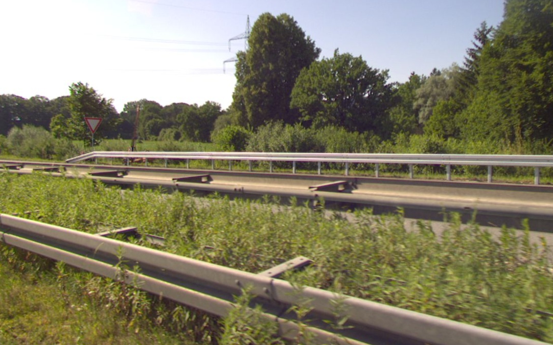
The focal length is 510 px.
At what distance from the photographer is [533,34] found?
36.4m

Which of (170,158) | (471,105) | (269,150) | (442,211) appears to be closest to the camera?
(442,211)

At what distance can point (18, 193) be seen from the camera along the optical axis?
25.5 feet

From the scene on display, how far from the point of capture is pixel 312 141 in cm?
2383

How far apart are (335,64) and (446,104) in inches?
991

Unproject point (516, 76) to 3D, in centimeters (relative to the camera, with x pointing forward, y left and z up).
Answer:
(3763, -1840, 718)

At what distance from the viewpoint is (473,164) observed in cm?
1483

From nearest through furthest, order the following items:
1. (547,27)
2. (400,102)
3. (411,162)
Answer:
(411,162) < (547,27) < (400,102)

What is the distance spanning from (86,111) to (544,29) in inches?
1436

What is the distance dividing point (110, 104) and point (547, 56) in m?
34.8

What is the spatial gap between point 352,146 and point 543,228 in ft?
59.2

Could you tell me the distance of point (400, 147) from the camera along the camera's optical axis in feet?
67.9

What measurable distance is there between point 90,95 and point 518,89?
34777mm

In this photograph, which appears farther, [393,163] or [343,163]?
[343,163]

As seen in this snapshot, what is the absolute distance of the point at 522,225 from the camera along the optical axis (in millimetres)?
3469

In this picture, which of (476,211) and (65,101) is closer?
(476,211)

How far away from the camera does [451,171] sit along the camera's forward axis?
1786cm

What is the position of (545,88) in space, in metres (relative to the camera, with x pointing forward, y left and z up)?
(35.94, -19.73, 5.99)

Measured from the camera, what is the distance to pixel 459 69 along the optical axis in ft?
185

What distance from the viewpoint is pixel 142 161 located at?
98.1ft

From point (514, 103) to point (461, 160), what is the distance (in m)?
25.3

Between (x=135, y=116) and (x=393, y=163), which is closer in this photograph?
(x=393, y=163)

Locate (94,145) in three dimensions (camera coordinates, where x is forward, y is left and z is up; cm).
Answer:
(4438, 1541, 234)
